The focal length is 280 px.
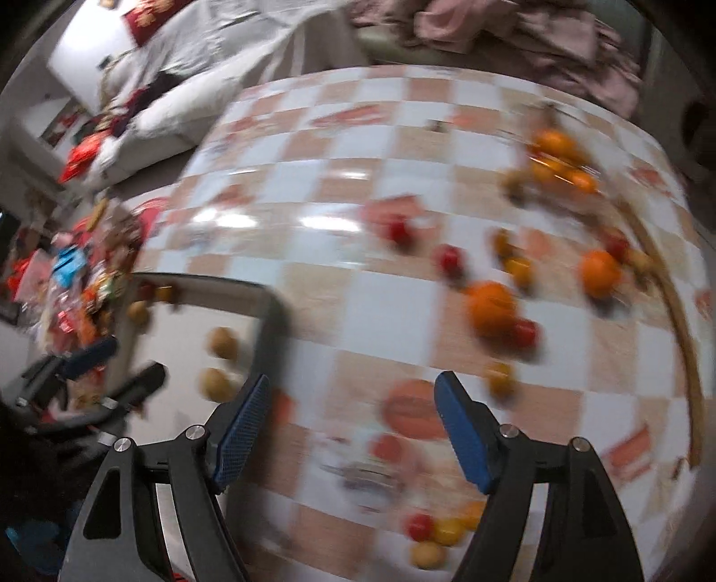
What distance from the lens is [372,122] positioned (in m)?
0.273

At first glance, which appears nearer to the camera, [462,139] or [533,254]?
[533,254]

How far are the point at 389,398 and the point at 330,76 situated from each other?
18.19 inches

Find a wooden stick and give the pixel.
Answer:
[671,305]

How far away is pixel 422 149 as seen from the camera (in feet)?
0.795

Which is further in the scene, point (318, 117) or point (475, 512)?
point (318, 117)

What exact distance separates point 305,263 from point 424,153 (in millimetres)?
164

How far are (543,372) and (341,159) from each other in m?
0.271

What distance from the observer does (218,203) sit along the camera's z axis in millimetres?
289

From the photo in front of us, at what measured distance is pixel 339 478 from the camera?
0.170 metres

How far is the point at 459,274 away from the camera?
0.196 metres

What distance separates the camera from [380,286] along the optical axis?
0.682 feet

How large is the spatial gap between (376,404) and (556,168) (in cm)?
24.7

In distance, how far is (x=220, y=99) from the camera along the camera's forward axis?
31.55 inches

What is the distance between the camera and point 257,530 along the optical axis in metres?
0.165

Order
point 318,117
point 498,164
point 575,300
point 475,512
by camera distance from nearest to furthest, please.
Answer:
point 475,512, point 575,300, point 498,164, point 318,117

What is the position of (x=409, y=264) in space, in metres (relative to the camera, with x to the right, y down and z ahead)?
(0.045, -0.031, 0.208)

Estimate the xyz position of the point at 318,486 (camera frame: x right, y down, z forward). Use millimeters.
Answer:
(-24, 133, 171)
